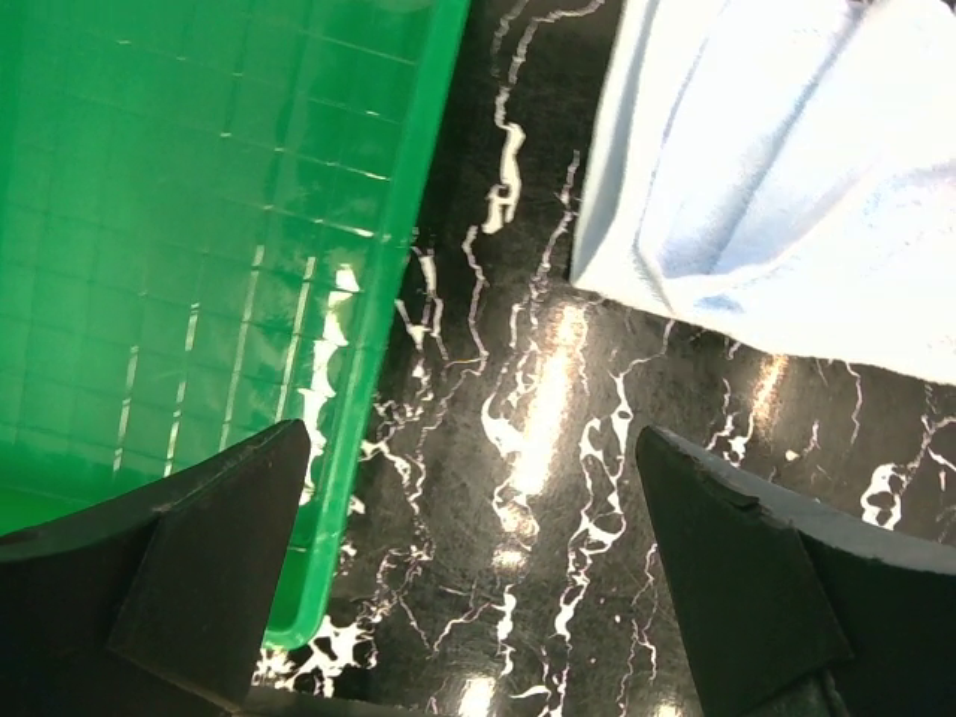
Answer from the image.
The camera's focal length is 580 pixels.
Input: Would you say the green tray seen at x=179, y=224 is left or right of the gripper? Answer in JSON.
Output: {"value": "left"}
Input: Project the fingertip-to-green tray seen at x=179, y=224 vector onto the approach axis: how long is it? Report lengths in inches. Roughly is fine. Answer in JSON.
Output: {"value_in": 6}
